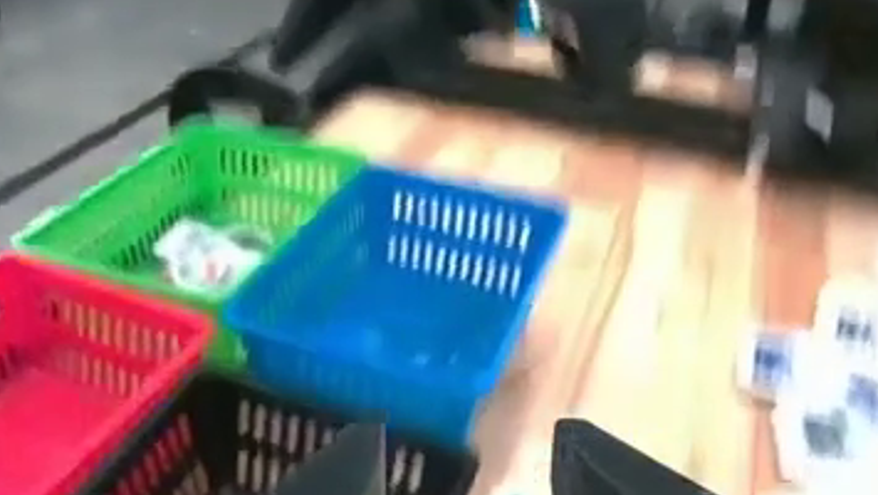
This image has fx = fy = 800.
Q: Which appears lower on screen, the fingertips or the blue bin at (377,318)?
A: The fingertips.
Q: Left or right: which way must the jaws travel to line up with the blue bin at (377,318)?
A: Left.
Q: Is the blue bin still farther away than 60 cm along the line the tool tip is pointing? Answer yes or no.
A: No.
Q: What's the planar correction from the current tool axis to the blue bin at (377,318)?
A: Left 2.3 cm, down 8.3 cm.
